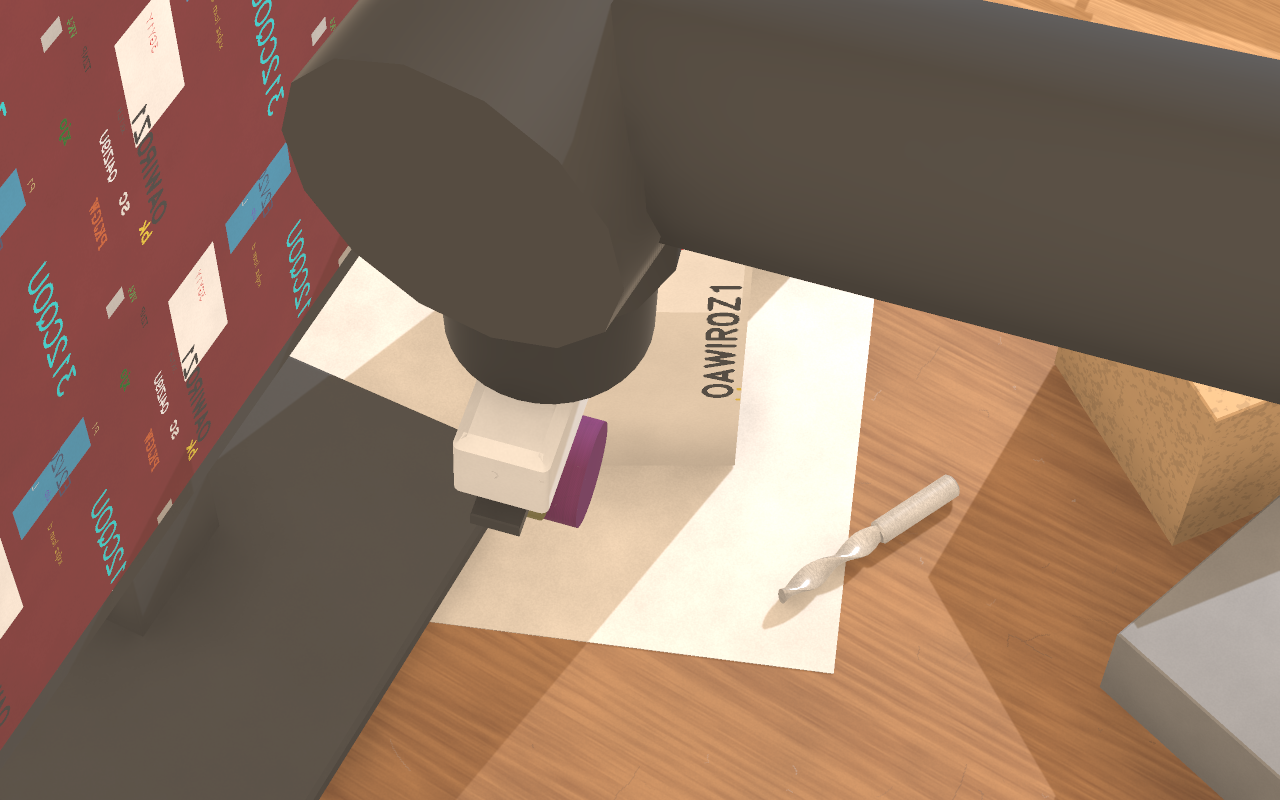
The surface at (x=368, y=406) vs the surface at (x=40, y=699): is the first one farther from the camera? yes
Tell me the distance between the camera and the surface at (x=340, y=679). approximately 103 centimetres
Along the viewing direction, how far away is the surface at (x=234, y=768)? approximately 101 centimetres
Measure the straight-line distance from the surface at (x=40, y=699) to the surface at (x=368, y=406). approximately 21 centimetres
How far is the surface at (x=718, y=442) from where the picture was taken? approximately 108 centimetres
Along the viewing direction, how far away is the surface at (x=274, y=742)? approximately 102 centimetres
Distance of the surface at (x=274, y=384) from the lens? approximately 110 centimetres
